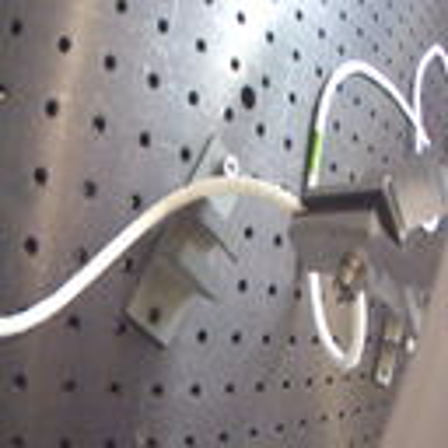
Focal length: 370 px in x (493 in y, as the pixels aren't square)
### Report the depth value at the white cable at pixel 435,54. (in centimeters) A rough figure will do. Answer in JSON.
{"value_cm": 37}

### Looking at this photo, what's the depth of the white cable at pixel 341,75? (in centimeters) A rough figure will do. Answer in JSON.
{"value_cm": 26}

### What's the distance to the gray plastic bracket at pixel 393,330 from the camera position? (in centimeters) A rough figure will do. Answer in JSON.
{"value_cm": 31}

